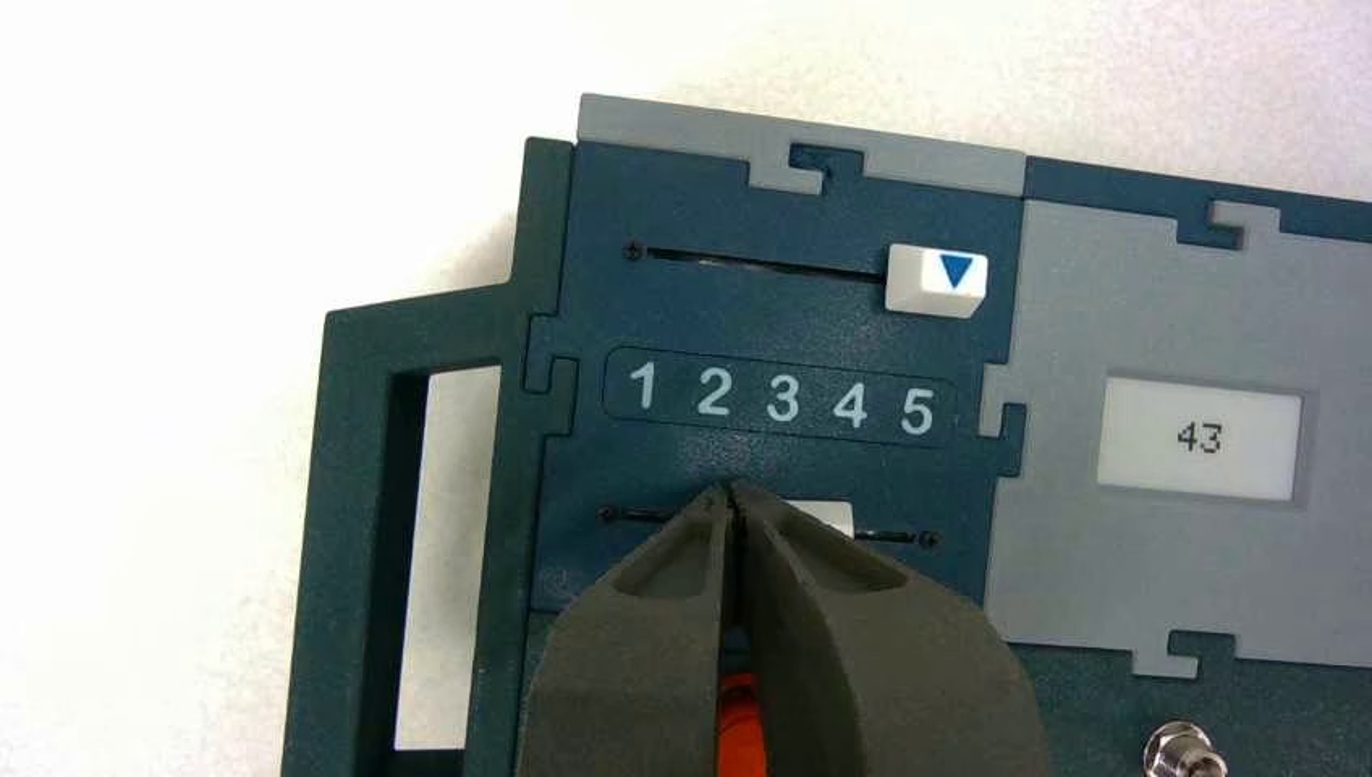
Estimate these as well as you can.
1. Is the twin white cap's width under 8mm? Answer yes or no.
no
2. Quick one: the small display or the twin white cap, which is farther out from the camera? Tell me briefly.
Farther: the small display
